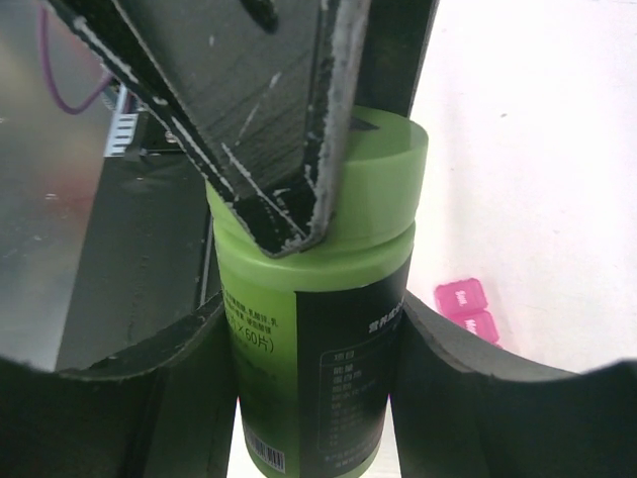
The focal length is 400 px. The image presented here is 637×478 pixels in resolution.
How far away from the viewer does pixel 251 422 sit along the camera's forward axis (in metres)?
0.119

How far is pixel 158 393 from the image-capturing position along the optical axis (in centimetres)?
6.5

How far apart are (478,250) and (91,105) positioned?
465mm

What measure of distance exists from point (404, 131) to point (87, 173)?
444 mm

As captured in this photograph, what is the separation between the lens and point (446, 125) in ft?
1.371

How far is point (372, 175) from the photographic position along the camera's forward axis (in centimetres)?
7.4

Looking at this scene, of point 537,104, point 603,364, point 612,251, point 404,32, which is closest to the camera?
point 404,32

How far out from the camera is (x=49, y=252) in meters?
0.404

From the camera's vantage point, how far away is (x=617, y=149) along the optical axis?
0.392 meters

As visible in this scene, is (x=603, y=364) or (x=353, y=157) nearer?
(x=353, y=157)

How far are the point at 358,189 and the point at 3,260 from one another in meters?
0.472

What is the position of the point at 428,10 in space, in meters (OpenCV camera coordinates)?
(0.025, -0.053, 0.091)

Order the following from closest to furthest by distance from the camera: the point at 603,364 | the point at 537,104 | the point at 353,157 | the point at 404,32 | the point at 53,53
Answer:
1. the point at 353,157
2. the point at 404,32
3. the point at 603,364
4. the point at 537,104
5. the point at 53,53

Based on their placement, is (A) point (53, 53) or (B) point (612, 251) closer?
(B) point (612, 251)

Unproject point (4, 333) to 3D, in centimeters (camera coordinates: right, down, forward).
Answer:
(-30.6, 9.2, 37.9)

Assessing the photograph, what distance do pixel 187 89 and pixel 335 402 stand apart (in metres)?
0.083

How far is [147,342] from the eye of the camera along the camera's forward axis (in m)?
0.088

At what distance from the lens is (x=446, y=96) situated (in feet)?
1.410

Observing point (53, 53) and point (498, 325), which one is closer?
point (498, 325)

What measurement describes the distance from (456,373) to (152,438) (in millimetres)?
53

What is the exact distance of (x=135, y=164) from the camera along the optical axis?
0.430 meters

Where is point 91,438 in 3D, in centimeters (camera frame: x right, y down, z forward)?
(-3.1, 2.7, 5.2)
